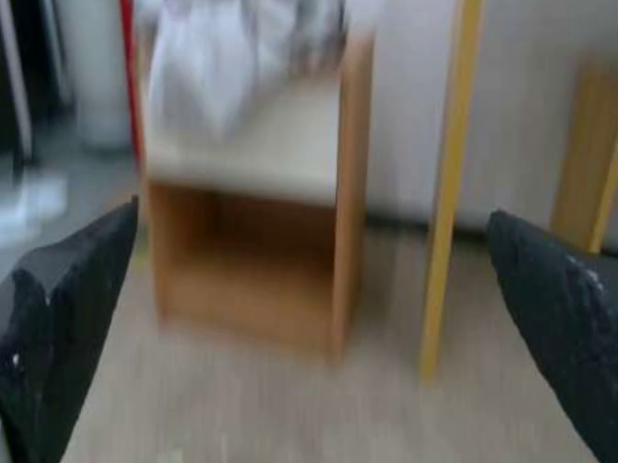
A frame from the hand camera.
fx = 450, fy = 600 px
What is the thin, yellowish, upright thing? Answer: A post or pole
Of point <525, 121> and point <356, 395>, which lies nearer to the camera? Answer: Point <356, 395>
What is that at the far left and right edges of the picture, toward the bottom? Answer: Dark gripper fingers
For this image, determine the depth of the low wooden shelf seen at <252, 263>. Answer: Around 99.0 centimeters
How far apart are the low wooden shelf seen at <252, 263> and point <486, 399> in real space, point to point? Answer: Around 50.3 centimeters
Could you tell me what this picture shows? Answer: A blurry view between two dark gripper fingers of a small wooden cabinet with cloth on top, standing on a pale floor near a yellowish upright post.
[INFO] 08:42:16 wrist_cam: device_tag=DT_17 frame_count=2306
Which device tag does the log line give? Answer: DT_17
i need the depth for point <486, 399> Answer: Around 83.4 centimeters
